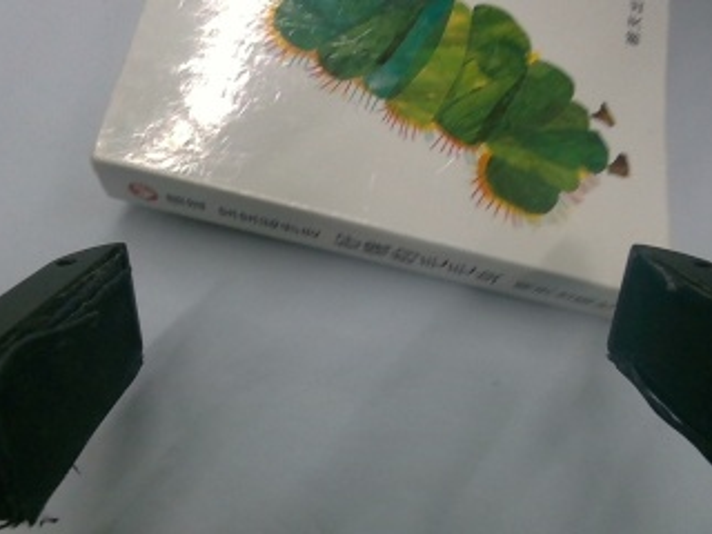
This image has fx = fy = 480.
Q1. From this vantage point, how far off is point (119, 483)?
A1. It's 0.094 meters away.

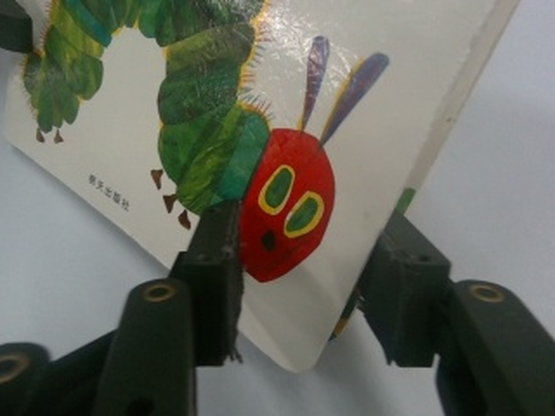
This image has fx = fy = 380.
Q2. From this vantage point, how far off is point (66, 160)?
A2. It's 0.151 meters away.

